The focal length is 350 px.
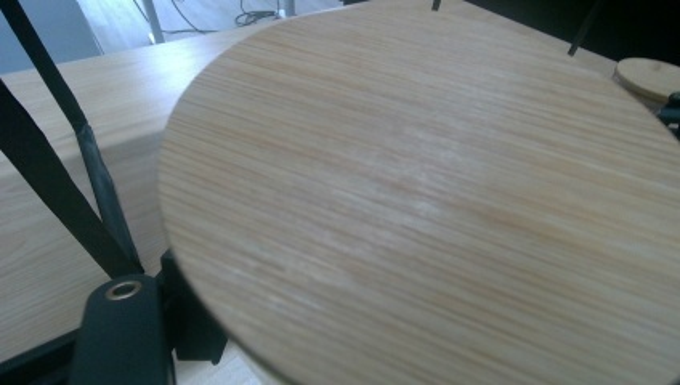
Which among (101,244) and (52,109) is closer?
(101,244)

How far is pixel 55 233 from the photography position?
0.23 metres

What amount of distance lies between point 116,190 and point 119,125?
0.277ft

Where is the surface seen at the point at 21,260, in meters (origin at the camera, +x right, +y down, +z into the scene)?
(-0.195, 0.041, 0.212)

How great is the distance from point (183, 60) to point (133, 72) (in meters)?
0.06

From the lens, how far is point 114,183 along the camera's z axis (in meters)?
0.26

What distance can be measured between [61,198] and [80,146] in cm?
17.9

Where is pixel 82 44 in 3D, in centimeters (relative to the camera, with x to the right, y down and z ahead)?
(-98.0, -56.8, 131.5)

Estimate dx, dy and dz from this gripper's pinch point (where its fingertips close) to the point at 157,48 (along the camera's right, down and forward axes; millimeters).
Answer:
(-231, -183, 307)

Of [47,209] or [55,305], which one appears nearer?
[55,305]

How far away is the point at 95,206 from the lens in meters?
0.25

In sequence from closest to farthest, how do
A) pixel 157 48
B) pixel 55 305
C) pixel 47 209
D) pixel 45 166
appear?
pixel 45 166 < pixel 55 305 < pixel 47 209 < pixel 157 48

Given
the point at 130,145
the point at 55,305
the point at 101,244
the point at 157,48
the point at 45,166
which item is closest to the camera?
the point at 45,166

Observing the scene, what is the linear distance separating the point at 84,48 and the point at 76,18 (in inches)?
4.10

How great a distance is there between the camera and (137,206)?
0.819 feet

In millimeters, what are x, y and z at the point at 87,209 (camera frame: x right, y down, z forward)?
(-108, 7, 147)

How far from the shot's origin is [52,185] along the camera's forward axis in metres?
0.13

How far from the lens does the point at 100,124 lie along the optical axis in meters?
0.31

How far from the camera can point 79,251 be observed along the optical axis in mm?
220

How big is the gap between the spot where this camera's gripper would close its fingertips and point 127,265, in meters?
0.14

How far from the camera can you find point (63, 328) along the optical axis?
0.19 meters

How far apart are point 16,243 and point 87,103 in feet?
0.54

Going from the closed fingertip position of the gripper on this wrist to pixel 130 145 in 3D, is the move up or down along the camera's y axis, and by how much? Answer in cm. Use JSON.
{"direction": "up", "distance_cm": 4.8}

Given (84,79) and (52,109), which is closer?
(52,109)

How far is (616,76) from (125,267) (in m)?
0.38

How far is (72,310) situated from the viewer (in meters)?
0.19
